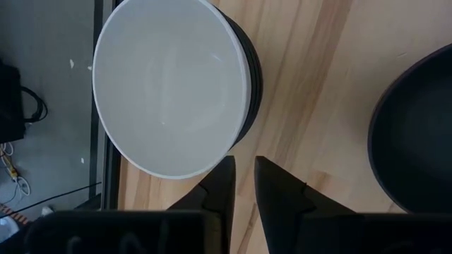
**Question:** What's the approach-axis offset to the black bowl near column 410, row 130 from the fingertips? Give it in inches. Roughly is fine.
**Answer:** I'd say 4 in.

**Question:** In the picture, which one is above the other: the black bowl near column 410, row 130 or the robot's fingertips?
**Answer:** The black bowl near column 410, row 130 appears above the robot's fingertips in the picture.

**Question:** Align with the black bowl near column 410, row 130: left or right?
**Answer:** My answer: right.

